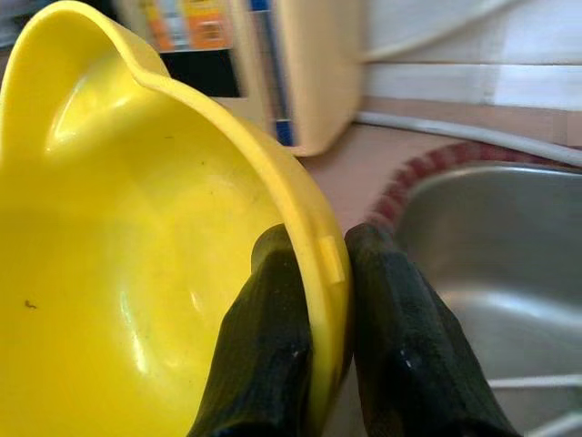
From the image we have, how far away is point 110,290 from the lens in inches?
5.95

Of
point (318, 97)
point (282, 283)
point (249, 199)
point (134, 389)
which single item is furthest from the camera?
point (318, 97)

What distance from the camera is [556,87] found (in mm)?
300

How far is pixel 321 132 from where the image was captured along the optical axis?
26.1 centimetres

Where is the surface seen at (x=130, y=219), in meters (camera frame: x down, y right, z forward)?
(0.003, -0.065, 0.148)

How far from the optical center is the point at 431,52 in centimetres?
32.8

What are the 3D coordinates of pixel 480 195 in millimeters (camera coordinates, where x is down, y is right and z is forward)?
(-13, 149, 283)

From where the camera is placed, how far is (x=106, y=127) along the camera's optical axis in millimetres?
131

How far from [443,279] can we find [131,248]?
0.895ft

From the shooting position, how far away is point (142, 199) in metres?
0.144

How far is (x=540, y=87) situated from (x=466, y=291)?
0.613 feet

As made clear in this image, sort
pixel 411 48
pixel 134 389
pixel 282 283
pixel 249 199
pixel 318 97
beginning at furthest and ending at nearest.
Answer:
pixel 411 48 > pixel 318 97 > pixel 134 389 > pixel 249 199 > pixel 282 283

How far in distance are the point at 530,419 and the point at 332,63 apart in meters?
0.299

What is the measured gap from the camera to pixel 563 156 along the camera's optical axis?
253mm

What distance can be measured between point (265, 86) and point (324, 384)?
20.9cm

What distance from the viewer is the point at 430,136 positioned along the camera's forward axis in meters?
0.302

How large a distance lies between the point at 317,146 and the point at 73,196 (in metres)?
0.162

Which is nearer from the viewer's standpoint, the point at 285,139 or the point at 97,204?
the point at 97,204

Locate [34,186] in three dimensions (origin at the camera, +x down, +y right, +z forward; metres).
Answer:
(-0.010, -0.101, 0.144)

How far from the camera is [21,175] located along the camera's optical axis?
0.464 feet

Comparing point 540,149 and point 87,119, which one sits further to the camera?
point 540,149

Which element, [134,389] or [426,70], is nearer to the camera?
[134,389]

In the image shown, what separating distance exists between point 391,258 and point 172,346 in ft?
0.342
